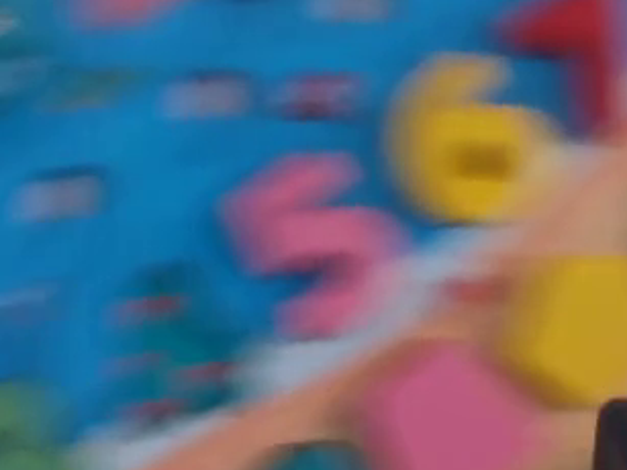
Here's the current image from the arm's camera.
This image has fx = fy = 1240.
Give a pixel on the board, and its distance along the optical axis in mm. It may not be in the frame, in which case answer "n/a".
(97, 142), 308 mm
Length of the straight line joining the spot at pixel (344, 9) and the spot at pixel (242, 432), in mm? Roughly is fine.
110
